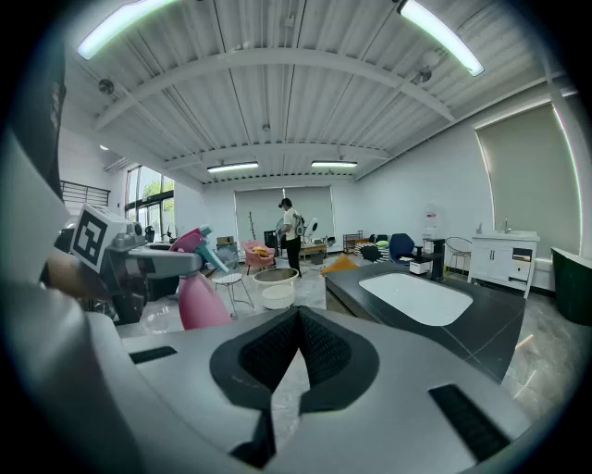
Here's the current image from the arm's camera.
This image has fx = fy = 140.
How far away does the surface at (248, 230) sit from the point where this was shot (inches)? ~187.9 inches
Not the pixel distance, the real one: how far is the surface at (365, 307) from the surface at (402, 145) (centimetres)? ~400.4 centimetres
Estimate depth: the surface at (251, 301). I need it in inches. ~80.9 inches
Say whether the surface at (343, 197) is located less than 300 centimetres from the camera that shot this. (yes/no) no
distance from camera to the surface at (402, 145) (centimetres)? ~254.2 centimetres
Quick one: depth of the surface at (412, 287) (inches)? ~19.8 inches
